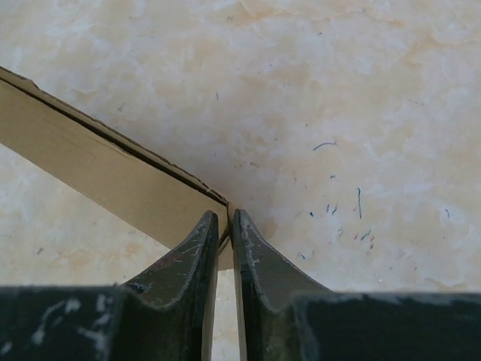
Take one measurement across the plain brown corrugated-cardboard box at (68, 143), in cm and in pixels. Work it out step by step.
Actual size ≈ 3.5 cm
Edges: (51, 173), (86, 115)
Apparent size = sqrt((86 - 51)^2 + (173 - 115)^2) = 68 px
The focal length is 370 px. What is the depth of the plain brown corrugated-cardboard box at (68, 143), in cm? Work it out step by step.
Distance = focal length * actual size / apparent size = 370 * 3.5 / 68 = 19.0 cm
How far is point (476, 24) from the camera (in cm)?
32.1
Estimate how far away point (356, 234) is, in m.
0.287
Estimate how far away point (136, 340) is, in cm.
4.3
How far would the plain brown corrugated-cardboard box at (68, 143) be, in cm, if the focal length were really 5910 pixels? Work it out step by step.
Distance = focal length * actual size / apparent size = 5910 * 3.5 / 68 = 304.2 cm
